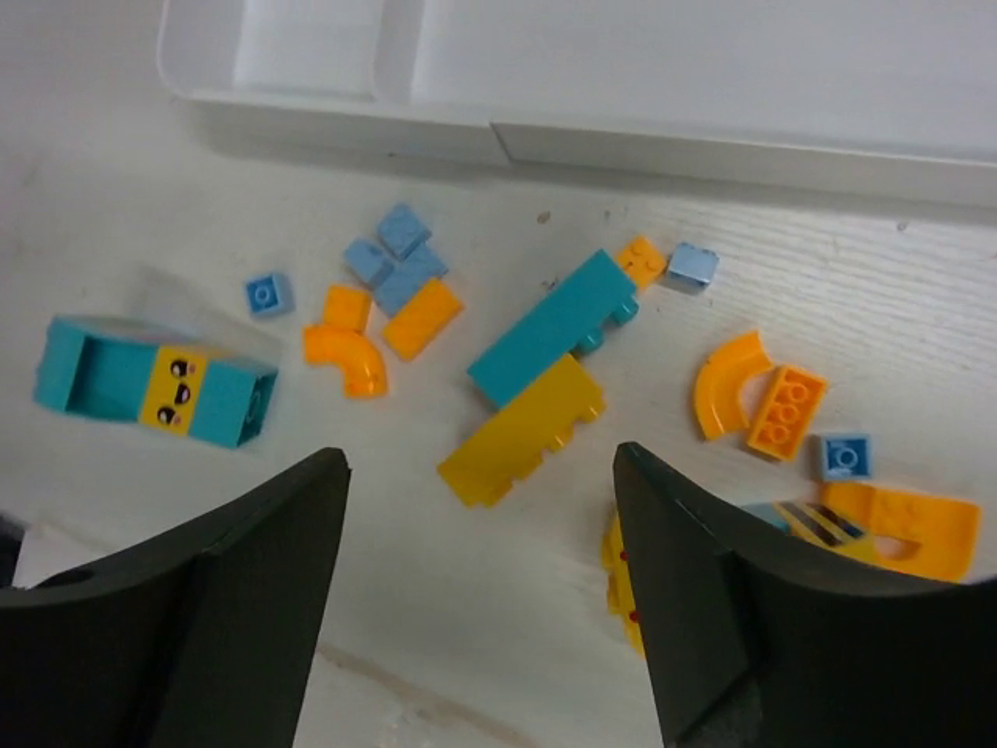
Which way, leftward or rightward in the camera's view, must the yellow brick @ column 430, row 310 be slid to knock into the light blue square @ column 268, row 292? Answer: leftward
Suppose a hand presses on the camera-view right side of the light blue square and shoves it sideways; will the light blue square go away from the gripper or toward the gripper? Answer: away from the gripper
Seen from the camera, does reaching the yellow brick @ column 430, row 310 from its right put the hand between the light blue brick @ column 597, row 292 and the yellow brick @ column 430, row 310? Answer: yes
